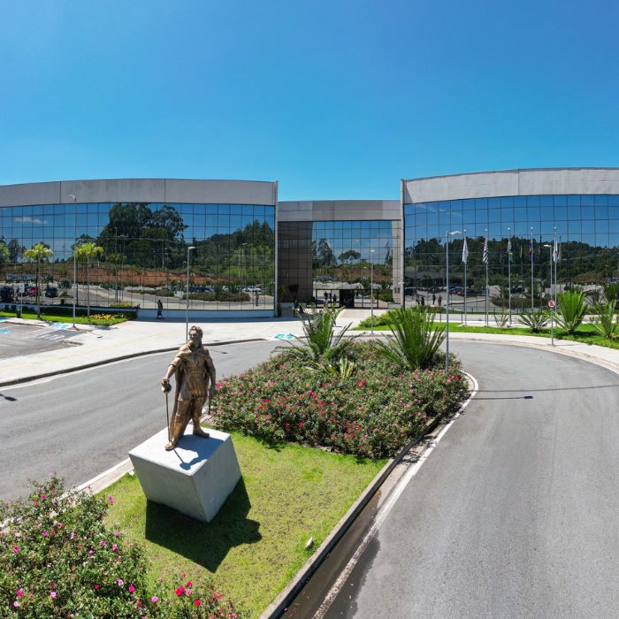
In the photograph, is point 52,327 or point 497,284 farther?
point 497,284

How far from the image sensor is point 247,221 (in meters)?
45.7

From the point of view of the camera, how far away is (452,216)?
155 feet

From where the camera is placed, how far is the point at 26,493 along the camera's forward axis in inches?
318

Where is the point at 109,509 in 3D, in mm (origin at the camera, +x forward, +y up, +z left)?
(7336, -3376, 3376)

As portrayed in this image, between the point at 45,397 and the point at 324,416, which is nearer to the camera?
the point at 324,416

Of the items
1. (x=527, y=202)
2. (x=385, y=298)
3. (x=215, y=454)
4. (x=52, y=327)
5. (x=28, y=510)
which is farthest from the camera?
(x=385, y=298)

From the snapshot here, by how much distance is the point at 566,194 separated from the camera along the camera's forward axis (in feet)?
144

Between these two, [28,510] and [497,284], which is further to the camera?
[497,284]

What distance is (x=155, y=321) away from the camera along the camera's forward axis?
135ft

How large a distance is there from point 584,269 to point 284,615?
49.0 metres

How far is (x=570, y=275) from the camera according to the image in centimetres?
4484

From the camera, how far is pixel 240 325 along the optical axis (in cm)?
3828

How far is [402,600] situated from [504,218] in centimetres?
4586

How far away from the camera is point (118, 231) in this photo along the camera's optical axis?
4538 centimetres

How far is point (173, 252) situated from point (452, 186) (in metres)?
30.5

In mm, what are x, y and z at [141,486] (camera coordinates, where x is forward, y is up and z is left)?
(7559, -3079, 2910)

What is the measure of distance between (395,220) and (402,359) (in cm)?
4336

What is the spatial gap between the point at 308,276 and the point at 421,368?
43467 mm

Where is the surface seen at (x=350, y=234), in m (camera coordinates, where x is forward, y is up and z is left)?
(56.94, 9.77, -5.38)

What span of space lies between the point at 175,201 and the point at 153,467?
41864mm

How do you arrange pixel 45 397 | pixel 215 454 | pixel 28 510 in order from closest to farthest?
pixel 28 510 < pixel 215 454 < pixel 45 397

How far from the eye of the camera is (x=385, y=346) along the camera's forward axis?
647 inches
